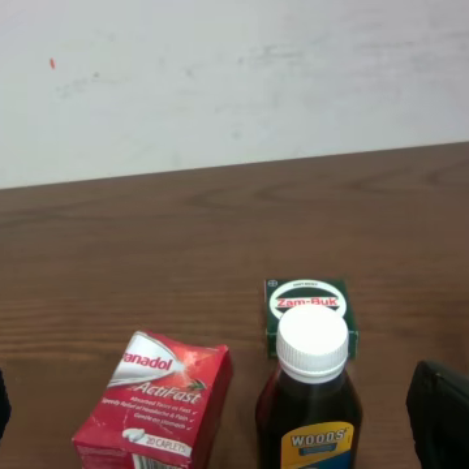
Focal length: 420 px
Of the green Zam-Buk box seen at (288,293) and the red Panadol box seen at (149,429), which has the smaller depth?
red Panadol box
